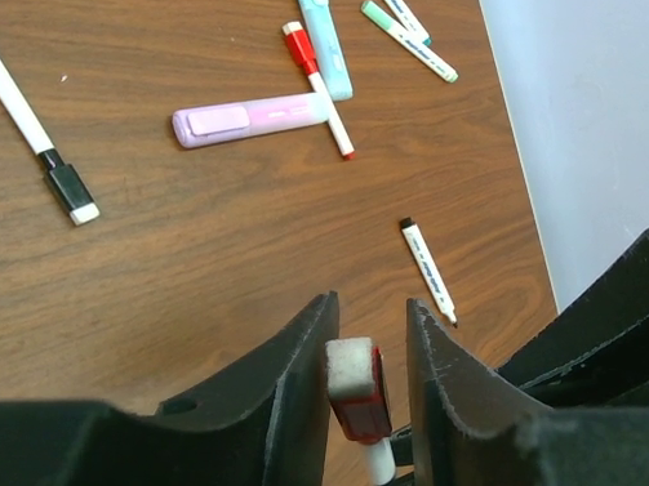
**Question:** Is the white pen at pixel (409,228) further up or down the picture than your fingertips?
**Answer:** up

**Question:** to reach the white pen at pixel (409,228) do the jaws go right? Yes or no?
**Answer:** yes

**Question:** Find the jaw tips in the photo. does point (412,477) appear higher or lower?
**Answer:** lower

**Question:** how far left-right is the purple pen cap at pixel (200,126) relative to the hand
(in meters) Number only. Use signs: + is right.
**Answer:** -0.113

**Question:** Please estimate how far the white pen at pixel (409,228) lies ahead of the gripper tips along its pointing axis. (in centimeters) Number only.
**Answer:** 20.8

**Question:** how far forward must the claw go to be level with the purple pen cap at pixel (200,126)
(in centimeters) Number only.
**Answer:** 17.2

